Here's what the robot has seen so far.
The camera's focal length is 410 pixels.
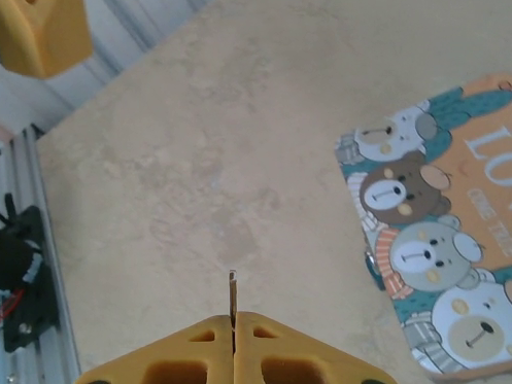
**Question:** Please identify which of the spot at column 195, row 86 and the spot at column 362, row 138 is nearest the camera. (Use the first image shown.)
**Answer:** spot at column 362, row 138

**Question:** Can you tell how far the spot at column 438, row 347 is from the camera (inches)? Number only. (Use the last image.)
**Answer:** 8.6

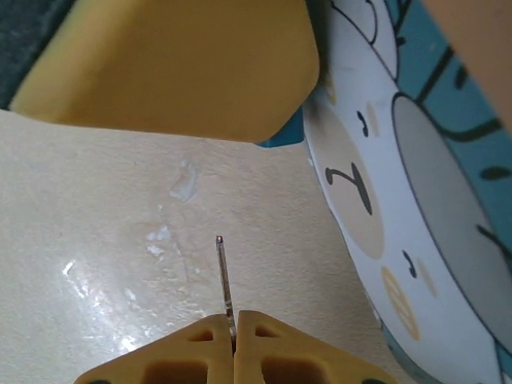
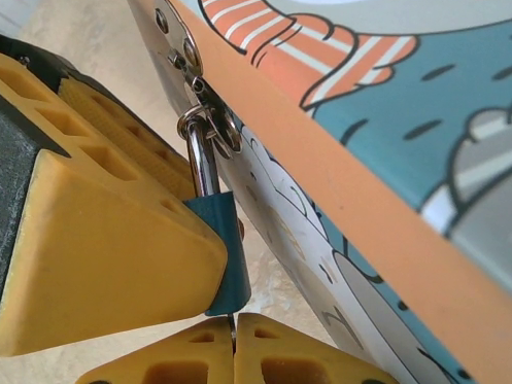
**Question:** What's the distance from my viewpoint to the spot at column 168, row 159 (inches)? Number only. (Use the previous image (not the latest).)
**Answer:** 5.8

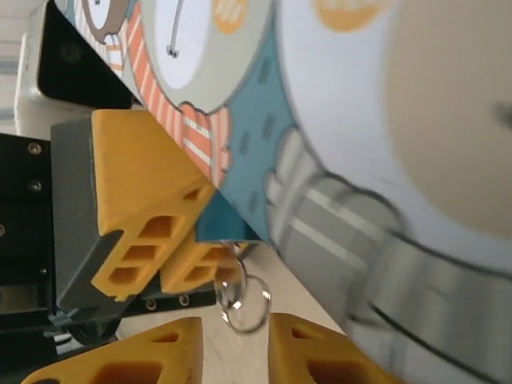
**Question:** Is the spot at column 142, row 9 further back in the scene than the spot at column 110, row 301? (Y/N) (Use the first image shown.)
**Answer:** Y

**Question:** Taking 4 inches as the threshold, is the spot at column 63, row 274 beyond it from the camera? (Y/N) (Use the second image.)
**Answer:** Y

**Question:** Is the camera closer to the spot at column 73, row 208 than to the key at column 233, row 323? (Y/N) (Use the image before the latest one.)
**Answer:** Y

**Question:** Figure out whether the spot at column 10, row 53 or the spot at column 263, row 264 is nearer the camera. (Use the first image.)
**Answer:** spot at column 10, row 53

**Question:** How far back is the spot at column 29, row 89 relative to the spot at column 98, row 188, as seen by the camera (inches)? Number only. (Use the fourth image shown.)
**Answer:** 2.2

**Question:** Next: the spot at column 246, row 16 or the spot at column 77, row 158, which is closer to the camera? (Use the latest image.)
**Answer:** spot at column 246, row 16

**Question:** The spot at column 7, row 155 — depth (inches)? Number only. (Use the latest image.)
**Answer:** 5.3

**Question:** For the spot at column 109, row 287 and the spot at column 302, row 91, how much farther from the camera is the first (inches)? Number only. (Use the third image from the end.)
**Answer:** 3.1

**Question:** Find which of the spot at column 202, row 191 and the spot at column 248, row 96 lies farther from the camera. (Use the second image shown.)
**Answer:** spot at column 202, row 191

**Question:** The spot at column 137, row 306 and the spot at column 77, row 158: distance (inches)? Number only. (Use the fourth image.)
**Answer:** 2.7

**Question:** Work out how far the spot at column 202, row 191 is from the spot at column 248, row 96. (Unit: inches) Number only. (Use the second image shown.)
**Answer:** 3.5

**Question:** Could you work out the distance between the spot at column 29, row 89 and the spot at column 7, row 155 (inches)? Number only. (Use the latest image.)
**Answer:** 1.3

